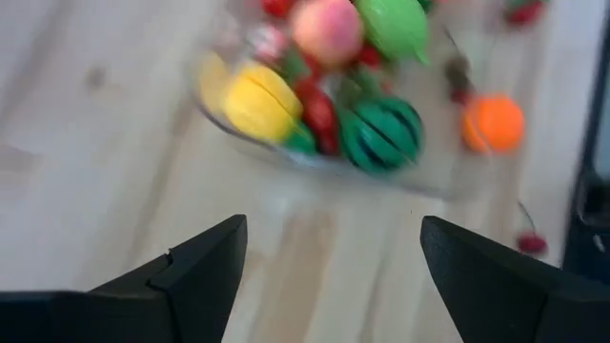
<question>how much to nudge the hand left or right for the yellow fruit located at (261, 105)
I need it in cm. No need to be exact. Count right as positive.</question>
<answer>-4</answer>
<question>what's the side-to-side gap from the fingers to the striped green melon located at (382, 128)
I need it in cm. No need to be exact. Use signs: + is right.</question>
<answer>4</answer>
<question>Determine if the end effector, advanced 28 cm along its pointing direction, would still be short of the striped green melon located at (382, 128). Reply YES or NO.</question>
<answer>NO</answer>
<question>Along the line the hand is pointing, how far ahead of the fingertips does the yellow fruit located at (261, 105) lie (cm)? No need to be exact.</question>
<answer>12</answer>
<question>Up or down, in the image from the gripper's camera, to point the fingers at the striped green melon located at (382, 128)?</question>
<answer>up</answer>
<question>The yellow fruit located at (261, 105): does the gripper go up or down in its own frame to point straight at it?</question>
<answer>up</answer>
